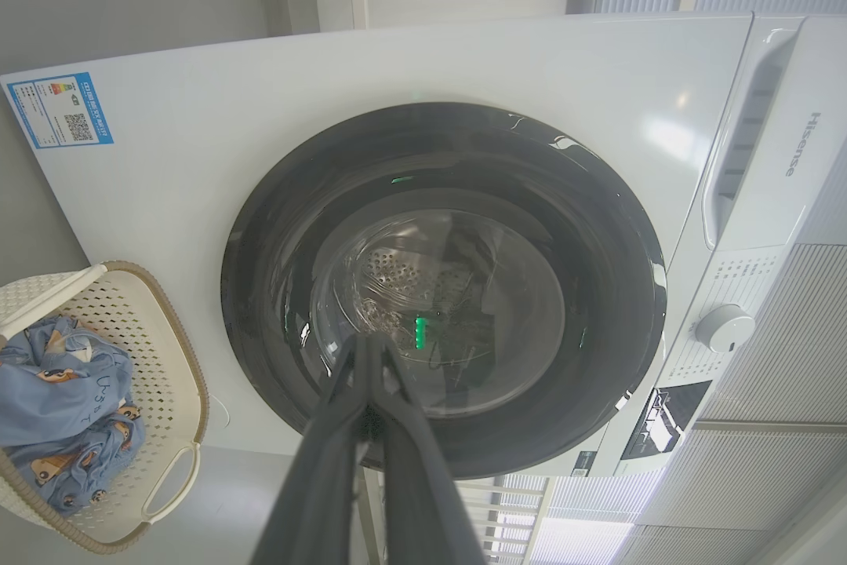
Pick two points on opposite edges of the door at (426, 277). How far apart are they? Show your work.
Real span: about 43.0 cm
Opposite edges: (234, 223), (657, 343)
Span in the image = sqrt((657 - 234)^2 + (343 - 223)^2) = 440 px
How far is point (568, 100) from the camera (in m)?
0.314
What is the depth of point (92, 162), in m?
0.395
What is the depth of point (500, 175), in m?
0.336
